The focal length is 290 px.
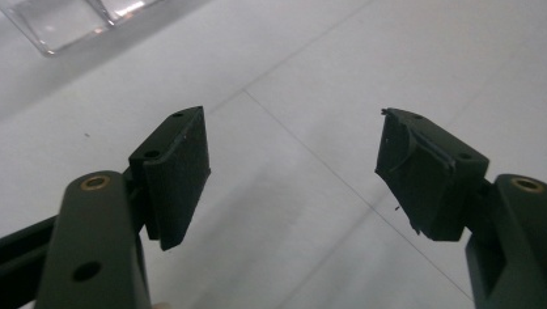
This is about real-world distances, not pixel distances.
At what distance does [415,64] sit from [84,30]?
20.7 cm

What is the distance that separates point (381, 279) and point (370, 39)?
0.457 ft

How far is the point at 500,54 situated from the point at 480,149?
2.88 inches

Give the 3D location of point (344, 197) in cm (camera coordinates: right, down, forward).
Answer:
(3.4, 2.0, 13.5)

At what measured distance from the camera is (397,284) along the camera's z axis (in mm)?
118

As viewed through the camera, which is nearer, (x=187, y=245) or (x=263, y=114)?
(x=187, y=245)

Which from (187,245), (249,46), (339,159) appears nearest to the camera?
(187,245)

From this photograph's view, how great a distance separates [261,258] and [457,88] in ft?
0.473

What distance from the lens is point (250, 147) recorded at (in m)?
0.146

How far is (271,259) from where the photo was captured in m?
0.121

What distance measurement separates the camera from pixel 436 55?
0.566 feet

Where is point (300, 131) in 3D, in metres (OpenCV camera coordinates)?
(0.014, -0.012, 0.150)

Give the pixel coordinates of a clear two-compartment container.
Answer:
(68, 20)

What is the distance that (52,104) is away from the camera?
15.4 centimetres

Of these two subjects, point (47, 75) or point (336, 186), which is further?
point (47, 75)

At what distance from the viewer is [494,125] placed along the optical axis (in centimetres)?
15.1

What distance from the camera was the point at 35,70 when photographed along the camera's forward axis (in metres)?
0.164

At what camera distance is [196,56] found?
17.2 centimetres
